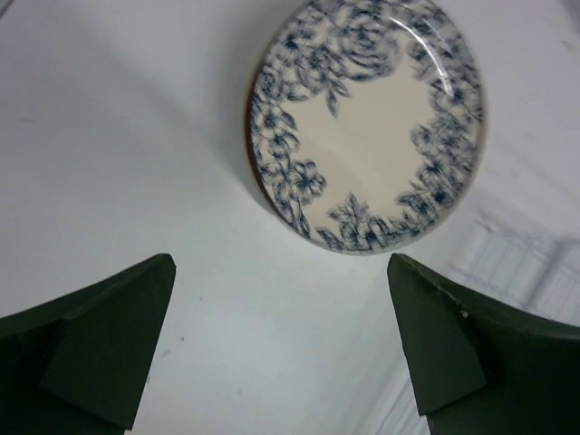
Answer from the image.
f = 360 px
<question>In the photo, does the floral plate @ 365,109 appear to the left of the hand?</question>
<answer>Nope.</answer>
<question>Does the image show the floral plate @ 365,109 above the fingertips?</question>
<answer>Yep.</answer>
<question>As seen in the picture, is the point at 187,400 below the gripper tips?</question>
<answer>Yep.</answer>
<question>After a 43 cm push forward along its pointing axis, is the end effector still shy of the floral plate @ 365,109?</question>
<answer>Nope.</answer>
